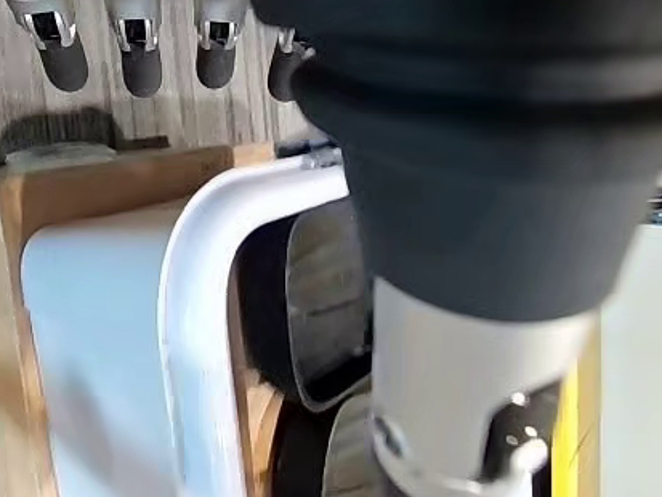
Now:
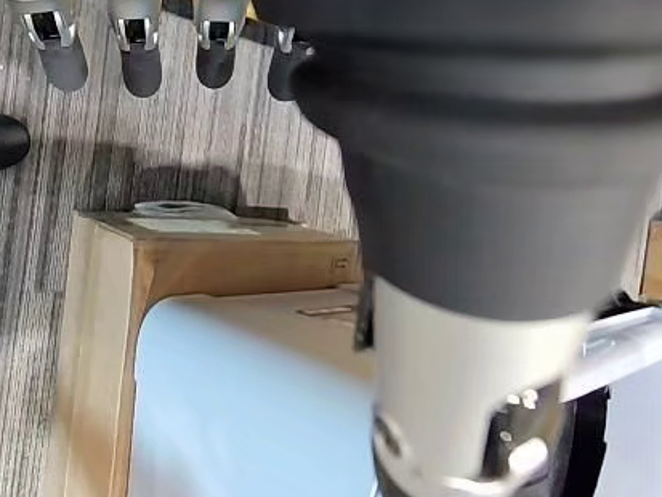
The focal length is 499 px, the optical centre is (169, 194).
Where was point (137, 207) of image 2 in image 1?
[7, 158]
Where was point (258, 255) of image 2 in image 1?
[124, 175]
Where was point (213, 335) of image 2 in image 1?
[74, 247]
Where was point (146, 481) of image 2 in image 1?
[53, 396]
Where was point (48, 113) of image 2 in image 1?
out of view
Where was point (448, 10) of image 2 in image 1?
on the gripper
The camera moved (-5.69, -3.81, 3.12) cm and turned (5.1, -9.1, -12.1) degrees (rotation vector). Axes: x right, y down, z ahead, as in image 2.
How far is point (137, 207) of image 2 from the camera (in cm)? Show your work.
In image 1: (7, 158)
Lens distortion: small
With the camera's turn undone = (7, 158) rotated by (-5.1, 9.1, 12.1) degrees = (97, 179)
Shift in x = 97 - 137 = -40 px
Pixels from centre = 97 - 169 = -72 px
Depth = (focal length · move right - pixels from centre · move ahead) / shift = (499 · (-5.69) - (-72) · 3.12) / (-40) = (-2839.31 - (-224.64)) / (-40) = -2614.67 / (-40) = 65.4 cm
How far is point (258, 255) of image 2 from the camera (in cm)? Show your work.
In image 1: (124, 175)
Lens distortion: small
With the camera's turn undone = (124, 175) rotated by (-5.1, 9.1, 12.1) degrees = (203, 219)
Shift in x = 203 - 258 = -55 px
Pixels from centre = 203 - 169 = 34 px
Depth = (focal length · move right - pixels from centre · move ahead) / shift = (499 · (-5.69) - 34 · 3.12) / (-55) = (-2839.31 - 106.08) / (-55) = -2945.39 / (-55) = 53.6 cm
